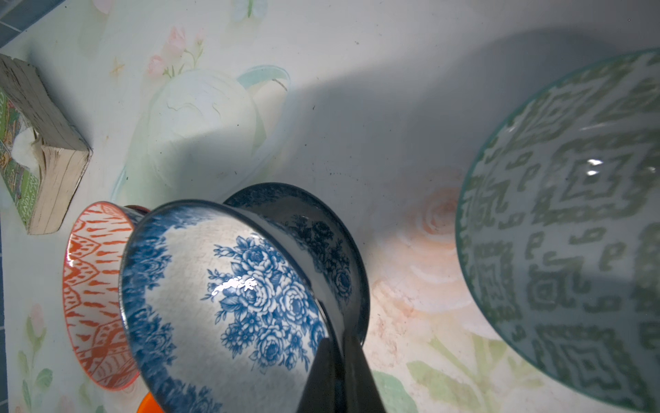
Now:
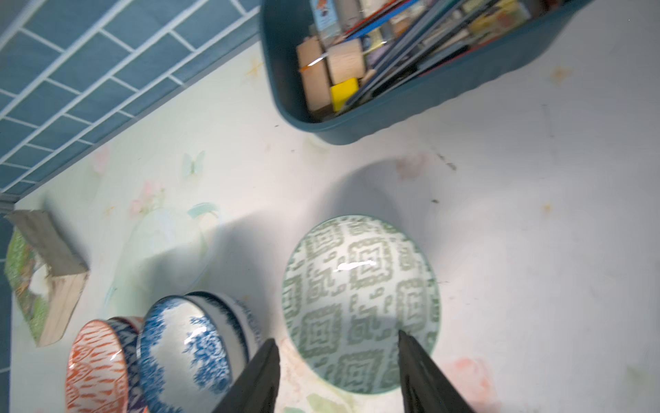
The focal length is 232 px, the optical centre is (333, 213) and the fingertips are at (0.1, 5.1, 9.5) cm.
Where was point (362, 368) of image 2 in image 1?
[590, 356]
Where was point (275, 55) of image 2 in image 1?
out of view
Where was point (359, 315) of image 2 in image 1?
[544, 266]
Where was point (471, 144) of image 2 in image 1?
out of view
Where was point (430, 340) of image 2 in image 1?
out of view
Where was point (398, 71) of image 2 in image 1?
out of view
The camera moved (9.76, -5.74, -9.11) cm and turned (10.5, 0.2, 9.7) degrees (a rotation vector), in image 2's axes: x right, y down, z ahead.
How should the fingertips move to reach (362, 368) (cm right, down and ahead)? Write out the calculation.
Same point in image 1: (590, 356)
Lens distortion: small
Without the rotation = (590, 356) rotated by (-10.5, -0.2, -9.7) degrees = (647, 367)
Parallax in x = 647 − 362 = 285 px
Pixels from centre = 647 − 333 = 314 px
Depth = (focal length × move right − pixels from centre × move ahead) ÷ parallax = (232 × 9.76 − 314 × (-9.11)) ÷ 285 = (2264.32 − (-2860.54)) ÷ 285 = 5124.86 ÷ 285 = 18.0 cm
Right of the camera ≈ 2.2 cm
Down from the camera ≈ 11.2 cm
Offset = (right, down, depth) − fingertips = (2.2, 11.2, 18.0) − (0.1, 5.1, 9.5) = (2.1, 6.1, 8.5) cm
Is that point where the fingertips would close? no
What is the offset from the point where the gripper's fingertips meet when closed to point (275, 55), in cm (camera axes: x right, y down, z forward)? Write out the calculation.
Same point in image 1: out of view, so can't triangulate
Estimated depth ≈ 22.1 cm
Right of the camera ≈ -5.5 cm
Down from the camera ≈ -14.1 cm
Offset = (right, down, depth) − fingertips = (-5.5, -14.1, 22.1) − (0.1, 5.1, 9.5) = (-5.6, -19.2, 12.6) cm
Is that point where the fingertips would close? no
